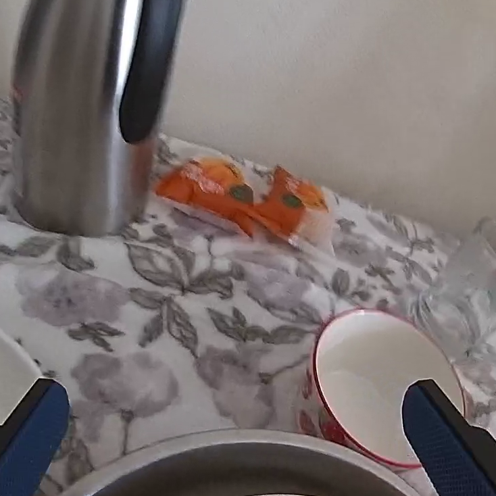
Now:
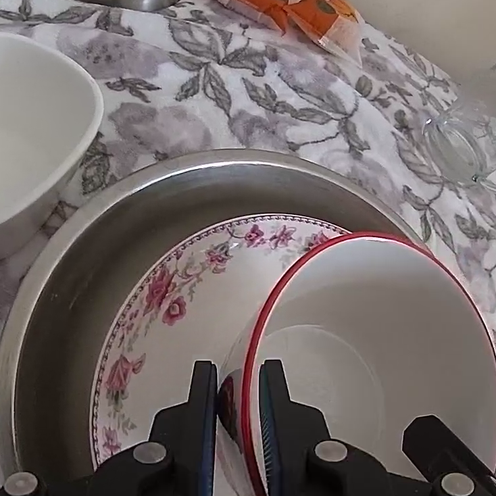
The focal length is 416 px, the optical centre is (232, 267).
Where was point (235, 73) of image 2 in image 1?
[200, 302]
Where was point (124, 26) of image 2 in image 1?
[84, 258]
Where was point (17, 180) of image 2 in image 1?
out of view
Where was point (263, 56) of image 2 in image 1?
[228, 276]
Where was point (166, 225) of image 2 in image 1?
out of view
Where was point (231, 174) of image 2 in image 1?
[191, 458]
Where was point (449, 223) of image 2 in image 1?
hidden
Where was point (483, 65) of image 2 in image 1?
[465, 207]
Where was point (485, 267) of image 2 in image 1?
hidden
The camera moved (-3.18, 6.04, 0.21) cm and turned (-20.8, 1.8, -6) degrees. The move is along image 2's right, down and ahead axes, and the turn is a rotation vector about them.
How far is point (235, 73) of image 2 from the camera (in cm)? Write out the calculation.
Match in image 1: (200, 302)
Lens distortion: too large to triangulate
Depth by eye ≈ 29.1 cm
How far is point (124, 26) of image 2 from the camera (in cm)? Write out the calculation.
Match in image 1: (84, 258)
Lens distortion: too large to triangulate
Depth by eye ≈ 27.1 cm
